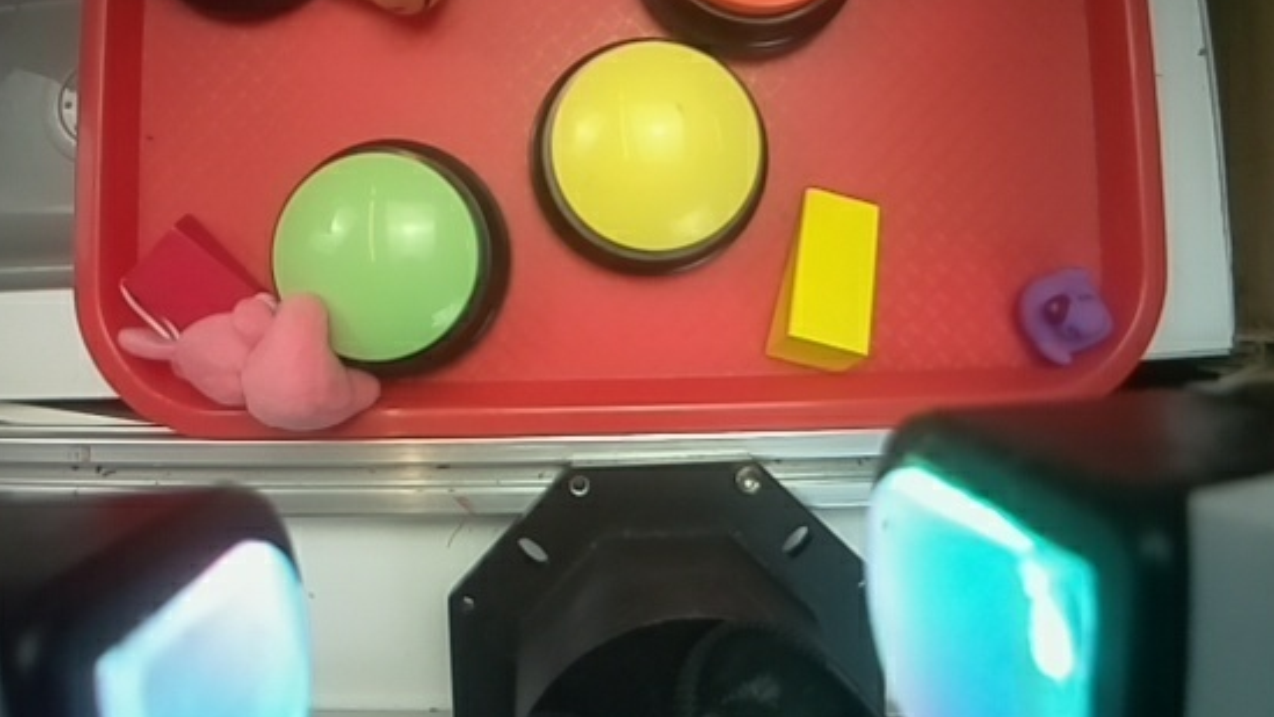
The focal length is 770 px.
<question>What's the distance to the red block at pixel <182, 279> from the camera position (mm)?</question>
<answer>It's roughly 276 mm from the lens.</answer>
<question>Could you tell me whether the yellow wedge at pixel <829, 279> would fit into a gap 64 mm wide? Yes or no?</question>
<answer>yes</answer>
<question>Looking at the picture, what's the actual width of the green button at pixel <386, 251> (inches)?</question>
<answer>About 2.8 in across.</answer>
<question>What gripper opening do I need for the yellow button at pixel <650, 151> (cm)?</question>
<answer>About 7.9 cm, judging by the image.</answer>
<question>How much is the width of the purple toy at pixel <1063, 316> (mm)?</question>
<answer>Roughly 32 mm.</answer>
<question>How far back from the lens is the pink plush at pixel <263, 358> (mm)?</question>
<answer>Its depth is about 246 mm.</answer>
